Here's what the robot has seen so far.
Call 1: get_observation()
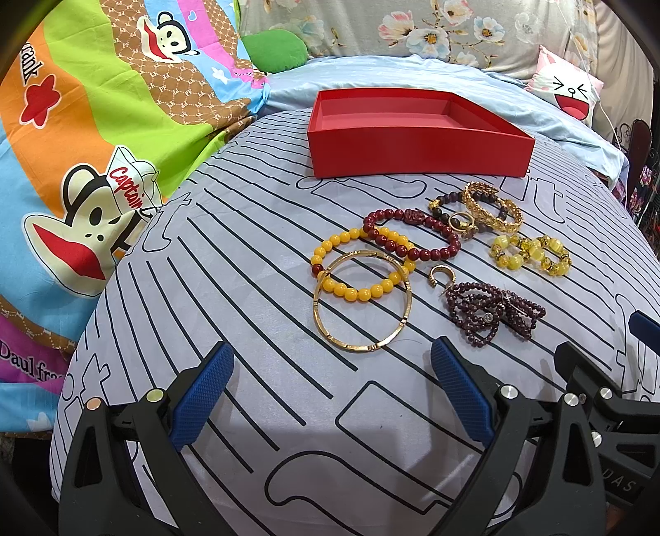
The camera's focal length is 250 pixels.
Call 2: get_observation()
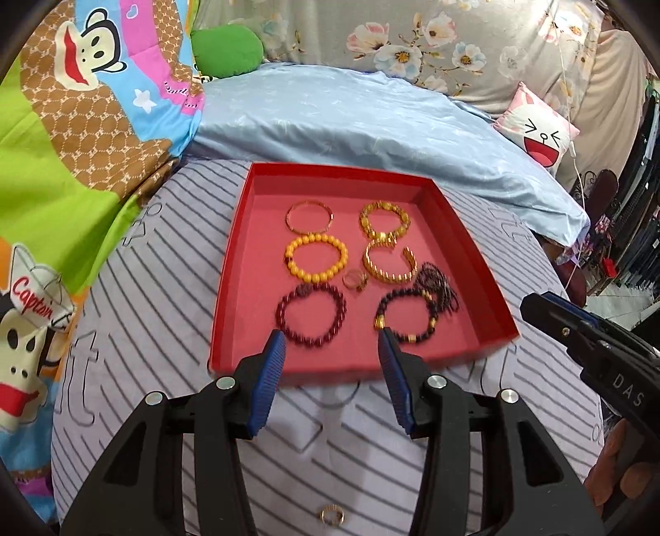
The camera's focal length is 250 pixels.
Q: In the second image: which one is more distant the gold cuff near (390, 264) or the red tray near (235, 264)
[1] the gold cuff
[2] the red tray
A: 1
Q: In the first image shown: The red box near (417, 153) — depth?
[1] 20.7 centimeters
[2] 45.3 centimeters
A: 1
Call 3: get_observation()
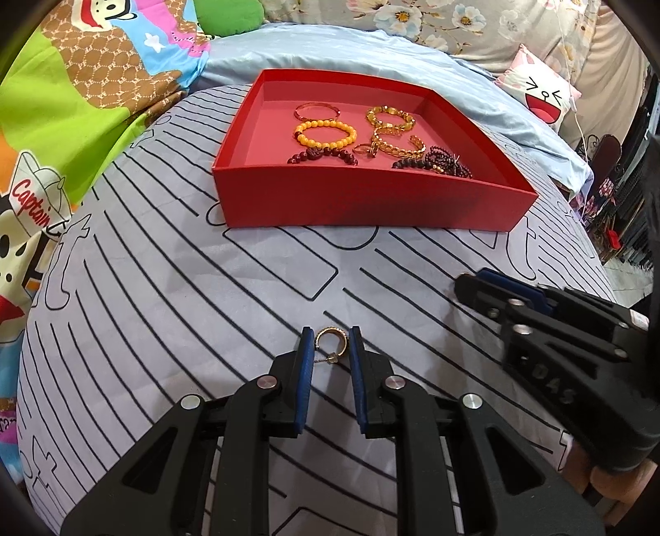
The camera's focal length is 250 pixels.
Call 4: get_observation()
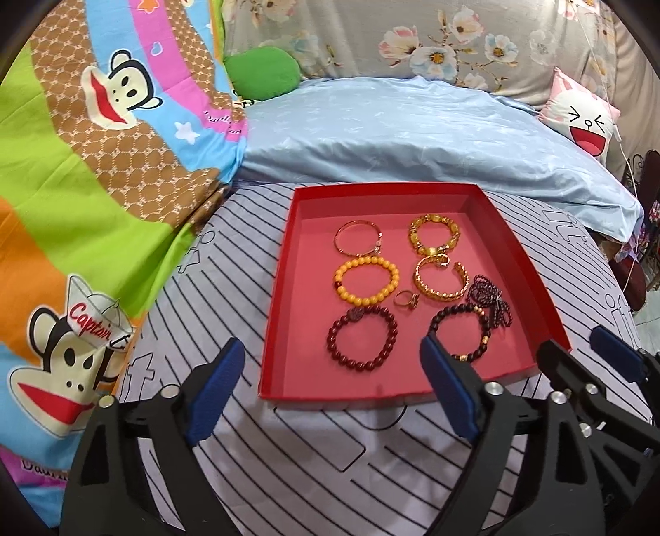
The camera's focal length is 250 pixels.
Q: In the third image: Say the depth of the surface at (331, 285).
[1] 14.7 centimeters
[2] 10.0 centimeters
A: 1
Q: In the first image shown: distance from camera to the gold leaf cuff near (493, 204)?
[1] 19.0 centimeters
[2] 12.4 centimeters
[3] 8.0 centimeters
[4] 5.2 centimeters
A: 1
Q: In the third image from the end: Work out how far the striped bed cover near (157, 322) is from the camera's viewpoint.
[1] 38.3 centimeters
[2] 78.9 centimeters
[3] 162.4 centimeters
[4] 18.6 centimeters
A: 4
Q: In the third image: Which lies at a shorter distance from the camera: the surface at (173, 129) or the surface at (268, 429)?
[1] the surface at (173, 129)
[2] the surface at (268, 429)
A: 2
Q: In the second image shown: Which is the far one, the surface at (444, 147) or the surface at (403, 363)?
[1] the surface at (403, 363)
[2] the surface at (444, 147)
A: 2
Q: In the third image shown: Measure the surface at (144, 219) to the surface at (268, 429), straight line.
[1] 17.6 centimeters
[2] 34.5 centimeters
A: 1
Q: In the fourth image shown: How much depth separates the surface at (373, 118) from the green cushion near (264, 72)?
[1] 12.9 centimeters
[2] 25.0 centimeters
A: 2
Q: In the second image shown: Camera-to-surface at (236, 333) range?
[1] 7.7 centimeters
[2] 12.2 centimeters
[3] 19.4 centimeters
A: 3
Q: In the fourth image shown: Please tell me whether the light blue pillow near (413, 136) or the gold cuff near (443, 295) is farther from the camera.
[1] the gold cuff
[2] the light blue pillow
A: 2
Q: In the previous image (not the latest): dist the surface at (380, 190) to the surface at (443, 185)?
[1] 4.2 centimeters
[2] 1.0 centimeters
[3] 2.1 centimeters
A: 1
